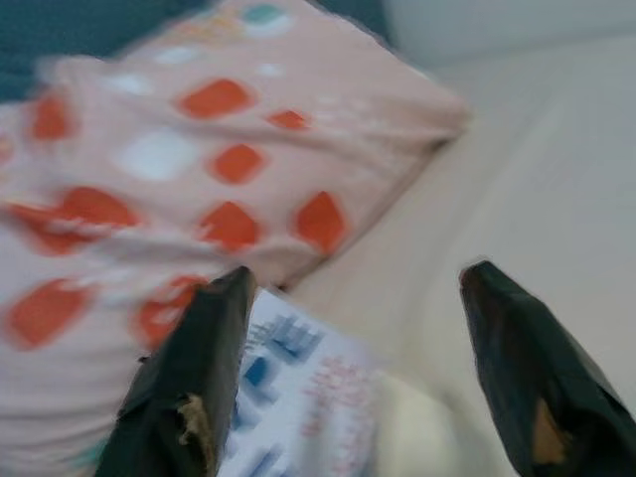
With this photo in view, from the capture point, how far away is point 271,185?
1.160 feet

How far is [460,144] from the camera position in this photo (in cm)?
46.5

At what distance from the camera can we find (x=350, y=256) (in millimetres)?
371

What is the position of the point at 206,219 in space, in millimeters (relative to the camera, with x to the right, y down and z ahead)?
(-90, -11, 322)

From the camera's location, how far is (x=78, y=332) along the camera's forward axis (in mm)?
278

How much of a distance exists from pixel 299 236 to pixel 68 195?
7.26 inches

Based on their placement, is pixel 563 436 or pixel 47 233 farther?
pixel 47 233

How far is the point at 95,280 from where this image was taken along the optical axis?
0.29 m

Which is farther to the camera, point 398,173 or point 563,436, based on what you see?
point 398,173

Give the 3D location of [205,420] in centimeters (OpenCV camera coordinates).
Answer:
(-1.9, 3.1, 6.5)

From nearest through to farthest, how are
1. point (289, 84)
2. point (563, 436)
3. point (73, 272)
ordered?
point (563, 436), point (73, 272), point (289, 84)

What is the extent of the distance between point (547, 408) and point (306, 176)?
1.045 feet

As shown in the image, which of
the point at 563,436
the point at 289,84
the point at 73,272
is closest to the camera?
the point at 563,436

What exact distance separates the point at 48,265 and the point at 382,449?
0.842 ft

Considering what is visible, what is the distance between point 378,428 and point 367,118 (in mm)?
313

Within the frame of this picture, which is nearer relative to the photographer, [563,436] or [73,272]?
[563,436]

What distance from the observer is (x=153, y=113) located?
0.34 meters

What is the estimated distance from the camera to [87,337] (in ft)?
0.92

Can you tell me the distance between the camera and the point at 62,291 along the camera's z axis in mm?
282

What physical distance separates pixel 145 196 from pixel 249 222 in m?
0.08

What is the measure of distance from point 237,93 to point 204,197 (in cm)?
11.7

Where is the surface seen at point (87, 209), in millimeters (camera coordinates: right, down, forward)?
(-172, -18, 297)

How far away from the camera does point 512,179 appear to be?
14.36 inches
